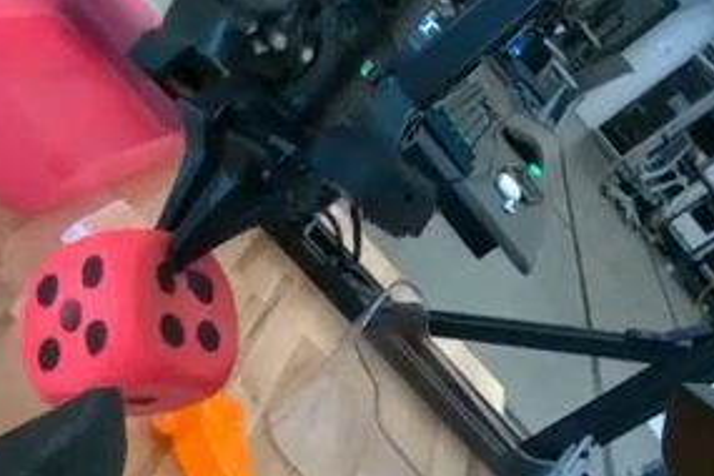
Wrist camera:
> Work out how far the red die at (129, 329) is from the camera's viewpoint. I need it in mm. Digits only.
370
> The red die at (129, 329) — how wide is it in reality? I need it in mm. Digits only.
105
